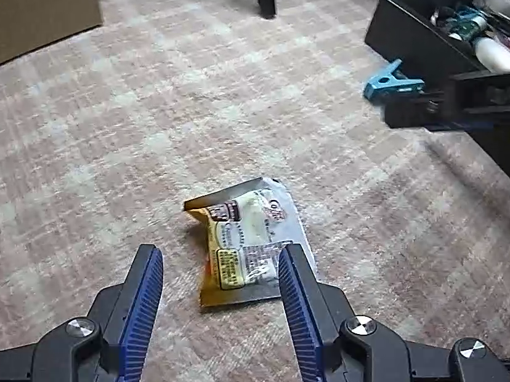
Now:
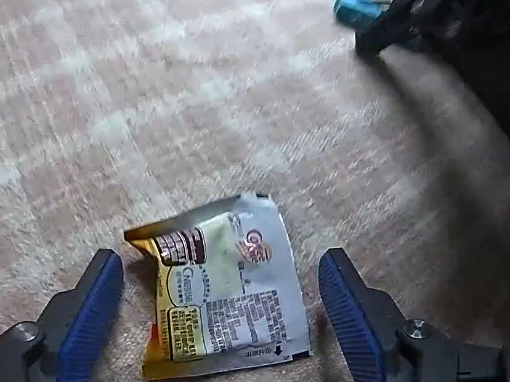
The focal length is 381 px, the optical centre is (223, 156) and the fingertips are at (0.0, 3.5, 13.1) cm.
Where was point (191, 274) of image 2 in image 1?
[231, 228]
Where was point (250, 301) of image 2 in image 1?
[275, 247]
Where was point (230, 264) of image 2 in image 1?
[258, 221]
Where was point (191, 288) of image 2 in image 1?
[231, 237]
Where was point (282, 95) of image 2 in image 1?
[278, 115]
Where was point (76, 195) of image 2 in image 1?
[136, 187]
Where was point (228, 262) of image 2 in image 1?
[257, 220]
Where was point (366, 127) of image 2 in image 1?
[343, 134]
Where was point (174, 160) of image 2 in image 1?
[205, 161]
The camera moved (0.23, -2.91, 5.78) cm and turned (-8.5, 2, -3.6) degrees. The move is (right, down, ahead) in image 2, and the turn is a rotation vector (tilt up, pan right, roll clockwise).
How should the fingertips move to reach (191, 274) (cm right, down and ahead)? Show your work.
In image 1: (231, 228)
Lens distortion: small
Corrected for the turn = (231, 228) rotated by (8.5, -2, 3.6) degrees = (215, 171)
Parallax in y = 171 − 274 = -103 px
Pixels from centre = 171 − 156 = 15 px
Depth = (focal length × move down − pixels from centre × move ahead) ÷ parallax = (381 × (-2.91) − 15 × 5.78) ÷ (-103) = (-1108.71 − 86.7) ÷ (-103) = -1195.41 ÷ (-103) = 11.6 cm
Right of the camera ≈ -1.0 cm
Down from the camera ≈ 3.8 cm
Offset = (right, down, depth) − fingertips = (-1.0, 3.8, 11.6) − (0.0, 3.5, 13.1) = (-1.0, 0.3, -1.5) cm
Between the fingers? yes
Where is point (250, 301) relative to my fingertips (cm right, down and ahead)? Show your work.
In image 1: (275, 247)
Lens distortion: small
Corrected for the turn = (275, 247) rotated by (8.5, -2, 3.6) degrees = (257, 191)
Parallax in y = 191 − 301 = -110 px
Pixels from centre = 191 − 156 = 35 px
Depth = (focal length × move down − pixels from centre × move ahead) ÷ parallax = (381 × (-2.91) − 35 × 5.78) ÷ (-110) = (-1108.71 − 202.3) ÷ (-110) = -1311.01 ÷ (-110) = 11.9 cm
Right of the camera ≈ 0.9 cm
Down from the camera ≈ 4.8 cm
Offset = (right, down, depth) − fingertips = (0.9, 4.8, 11.9) − (0.0, 3.5, 13.1) = (0.9, 1.3, -1.2) cm
Between the fingers? yes
